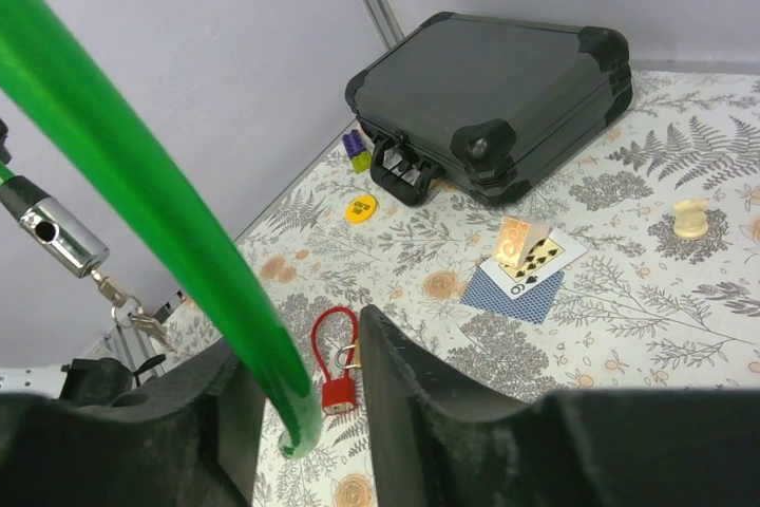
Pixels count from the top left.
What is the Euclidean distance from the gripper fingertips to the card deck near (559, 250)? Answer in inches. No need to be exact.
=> The fingertips are 16 inches from the card deck near (559, 250).
